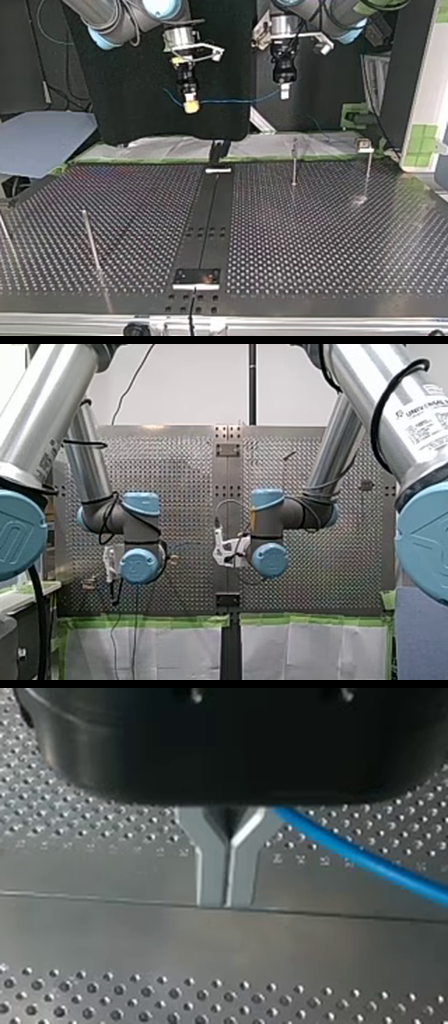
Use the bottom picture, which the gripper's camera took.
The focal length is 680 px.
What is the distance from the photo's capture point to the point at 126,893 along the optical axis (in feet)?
1.79

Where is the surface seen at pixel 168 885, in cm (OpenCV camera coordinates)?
(-4.5, 2.5, 55.2)

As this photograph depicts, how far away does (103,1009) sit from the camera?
0.48 metres

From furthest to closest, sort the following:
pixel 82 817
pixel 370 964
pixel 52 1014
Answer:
pixel 82 817 > pixel 370 964 > pixel 52 1014

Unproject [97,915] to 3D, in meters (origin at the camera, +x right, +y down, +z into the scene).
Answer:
(-0.099, 0.047, 0.528)

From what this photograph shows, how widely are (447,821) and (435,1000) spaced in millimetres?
185

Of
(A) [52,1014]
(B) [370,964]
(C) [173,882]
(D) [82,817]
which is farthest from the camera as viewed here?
(D) [82,817]

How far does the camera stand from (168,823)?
1.961 feet

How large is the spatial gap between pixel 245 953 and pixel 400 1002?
0.12m

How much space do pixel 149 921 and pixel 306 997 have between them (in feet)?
0.43

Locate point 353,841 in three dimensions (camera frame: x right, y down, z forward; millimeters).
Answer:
(111, -13, 599)

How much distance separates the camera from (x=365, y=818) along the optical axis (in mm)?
618

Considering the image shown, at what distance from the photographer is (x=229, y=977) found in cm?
50.1

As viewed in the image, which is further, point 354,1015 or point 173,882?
point 173,882

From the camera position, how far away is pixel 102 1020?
471 mm

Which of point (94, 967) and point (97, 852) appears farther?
point (97, 852)

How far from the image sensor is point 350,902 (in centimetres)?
55.5

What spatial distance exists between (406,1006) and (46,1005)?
257mm

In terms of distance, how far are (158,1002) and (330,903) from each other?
163 mm

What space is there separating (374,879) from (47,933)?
26.8 cm

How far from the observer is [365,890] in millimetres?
564

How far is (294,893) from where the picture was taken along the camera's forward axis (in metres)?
0.56

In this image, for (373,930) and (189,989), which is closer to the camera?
(189,989)
